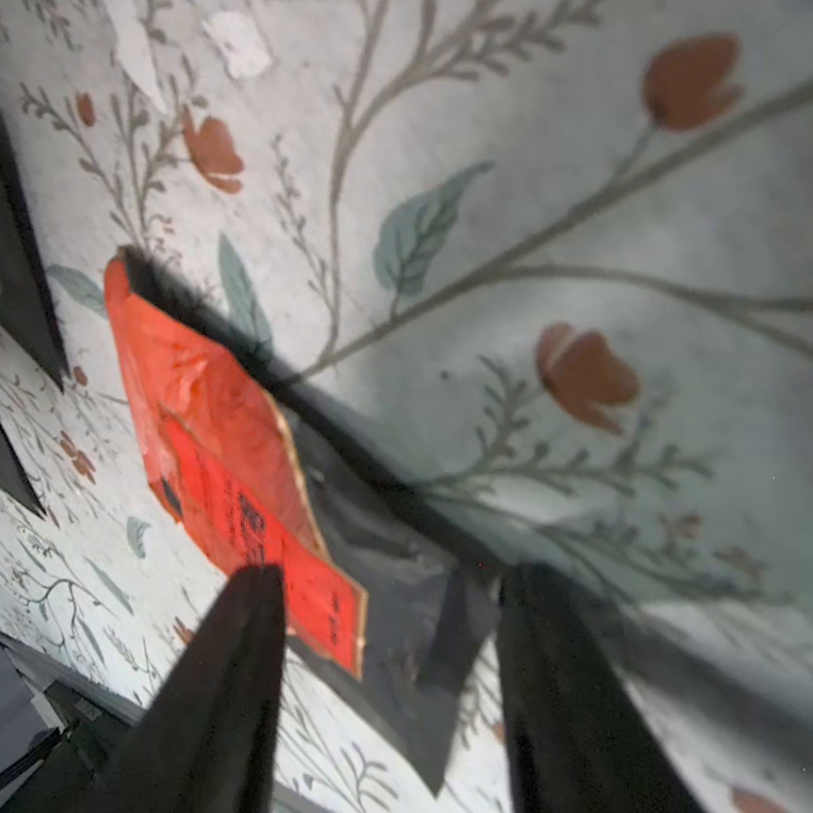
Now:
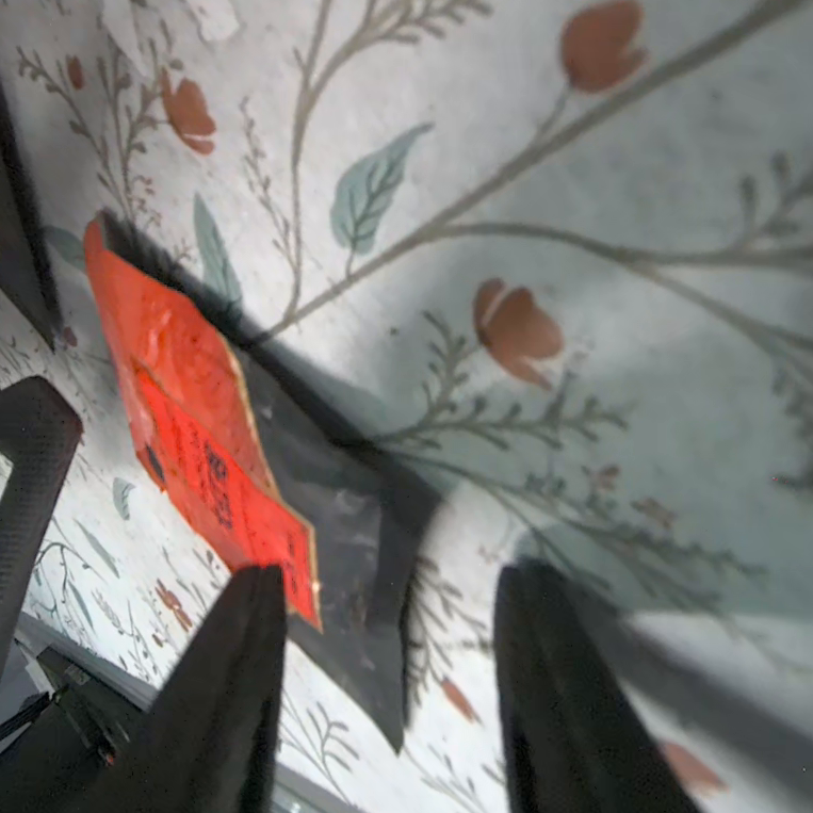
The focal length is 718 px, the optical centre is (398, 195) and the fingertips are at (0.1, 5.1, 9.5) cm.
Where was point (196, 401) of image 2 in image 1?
[235, 454]
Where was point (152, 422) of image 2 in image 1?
[174, 462]
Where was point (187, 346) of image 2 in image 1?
[226, 399]
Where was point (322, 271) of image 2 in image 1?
[363, 312]
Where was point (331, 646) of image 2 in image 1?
[370, 694]
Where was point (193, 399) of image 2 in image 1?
[231, 452]
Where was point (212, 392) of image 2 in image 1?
[255, 449]
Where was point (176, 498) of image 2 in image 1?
[195, 533]
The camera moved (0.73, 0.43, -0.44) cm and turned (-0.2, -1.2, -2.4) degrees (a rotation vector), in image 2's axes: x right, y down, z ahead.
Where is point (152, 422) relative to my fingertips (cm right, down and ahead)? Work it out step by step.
In image 1: (174, 462)
Lens distortion: small
Without the rotation = (174, 462) rotated by (0.2, 1.2, 2.4) degrees = (180, 448)
Disparity in x = 180 - 152 = 28 px
Pixels from centre = 180 - 398 = -218 px
Depth = (focal length * move right - pixels from centre * move ahead) / disparity = (718 * 0.73 - (-218) * (-0.44)) / 28 = (524.14 - 95.92) / 28 = 428.22 / 28 = 15.3 cm
Right of the camera ~ -5.2 cm
Down from the camera ~ 4.5 cm
Offset = (right, down, depth) - fingertips = (-5.2, 4.5, 15.3) - (0.1, 5.1, 9.5) = (-5.3, -0.6, 5.8) cm
Between the fingers? no
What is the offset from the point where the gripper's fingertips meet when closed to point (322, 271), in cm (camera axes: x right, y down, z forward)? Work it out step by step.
In image 1: (363, 312)
Lens distortion: small
Without the rotation = (363, 312) rotated by (0.2, 1.2, 2.4) degrees = (373, 308)
Disparity in x = 373 - 322 = 51 px
Pixels from centre = 373 - 398 = -25 px
Depth = (focal length * move right - pixels from centre * move ahead) / disparity = (718 * 0.73 - (-25) * (-0.44)) / 51 = (524.14 - 11) / 51 = 513.14 / 51 = 10.1 cm
Right of the camera = (x - centre x) * depth / focal length = (322 - 398) * 10.1 / 718 = -1.1 cm
Down from the camera = (y - centre y) * depth / focal length = (271 - 195) * 10.1 / 718 = 1.1 cm
Offset = (right, down, depth) - fingertips = (-1.1, 1.1, 10.1) - (0.1, 5.1, 9.5) = (-1.2, -4.0, 0.6) cm
Between the fingers? no
